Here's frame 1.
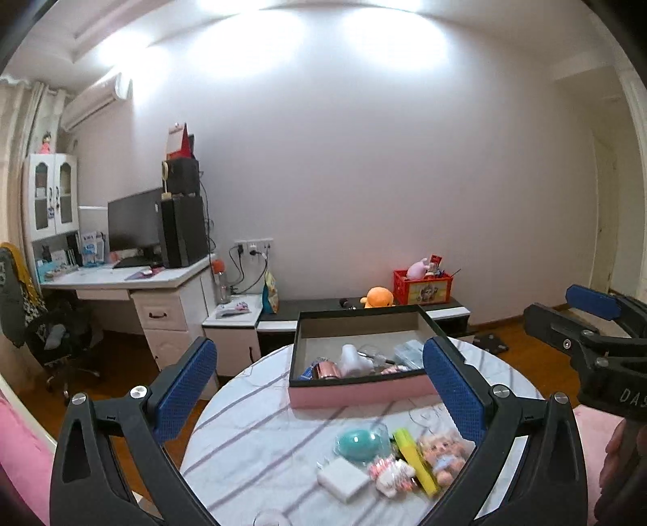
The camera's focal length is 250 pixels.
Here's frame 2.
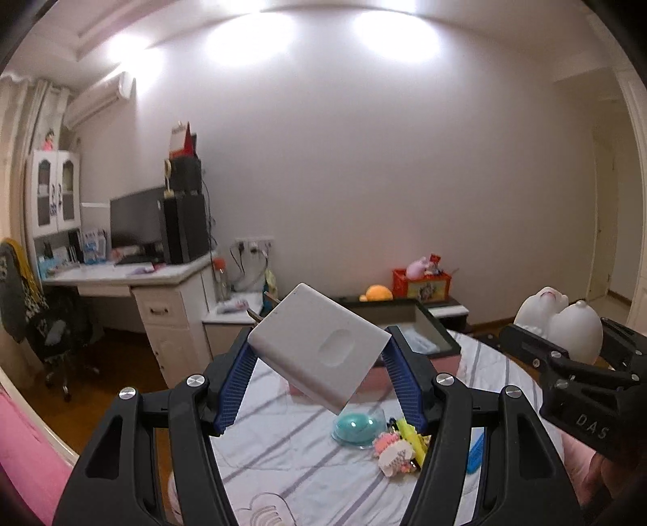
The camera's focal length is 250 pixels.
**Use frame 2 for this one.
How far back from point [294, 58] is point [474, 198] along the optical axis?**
22.4 cm

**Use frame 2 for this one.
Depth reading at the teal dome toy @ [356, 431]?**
25.0 cm

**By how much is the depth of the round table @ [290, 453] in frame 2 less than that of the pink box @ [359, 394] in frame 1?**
9.1 cm

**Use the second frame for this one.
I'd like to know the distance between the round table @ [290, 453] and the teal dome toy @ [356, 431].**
8.4 cm

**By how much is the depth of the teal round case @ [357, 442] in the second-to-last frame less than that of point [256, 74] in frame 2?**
98.7 cm

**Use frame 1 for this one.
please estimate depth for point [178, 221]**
109.5 cm

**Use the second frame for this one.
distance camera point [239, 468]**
20.7 cm

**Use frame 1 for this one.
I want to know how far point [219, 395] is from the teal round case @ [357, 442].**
24.1 cm

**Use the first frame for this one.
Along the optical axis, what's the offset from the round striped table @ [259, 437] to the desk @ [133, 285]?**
68.1 cm

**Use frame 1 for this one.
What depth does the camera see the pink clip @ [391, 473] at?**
18.7 cm

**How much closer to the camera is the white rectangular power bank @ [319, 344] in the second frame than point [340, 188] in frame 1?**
129.9 cm

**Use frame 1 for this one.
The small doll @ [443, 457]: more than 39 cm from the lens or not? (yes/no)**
no

